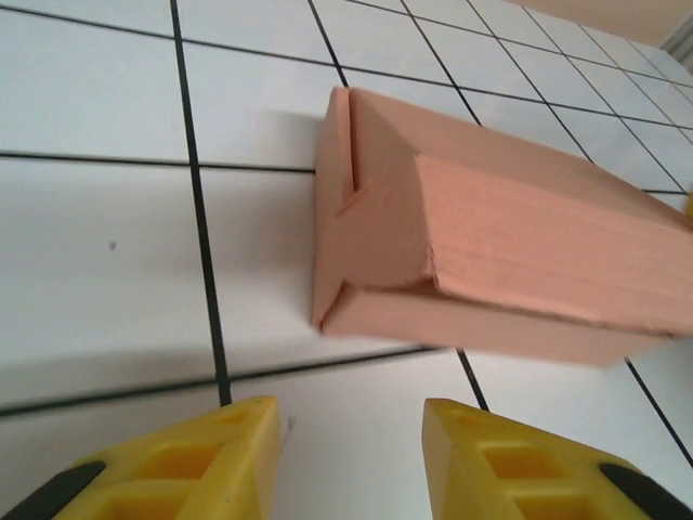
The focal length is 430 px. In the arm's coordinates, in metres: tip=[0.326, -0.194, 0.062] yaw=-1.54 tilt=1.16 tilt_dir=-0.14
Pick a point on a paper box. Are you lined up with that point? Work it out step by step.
Paper box: pixel (468, 235)
Going straight down, the gripper lands at: (288, 472)
Gap right in the picture ≈ 0.019 m
Gap up in the picture ≈ 0.035 m
Picture right, in the arm's axes = (cos(yaw), sin(yaw)) = (cos(-1.54), sin(-1.54)) = (0.031, -1.000)
Picture up, in the arm's axes = (-sin(yaw), cos(yaw)) = (1.000, 0.031)
Move = gap right × picture right + gap up × picture up = 0.019 × (0.031, -1.000) + 0.035 × (1.000, 0.031) = (0.036, -0.018) m
Goal = tip + move = (0.326, -0.194) + (0.036, -0.018) = (0.362, -0.212) m
Distance to move = √(0.036² + (-0.018)²) = 0.040 m
Lined up (within 0.02 m)? 0.040 ≥ 0.02, so no
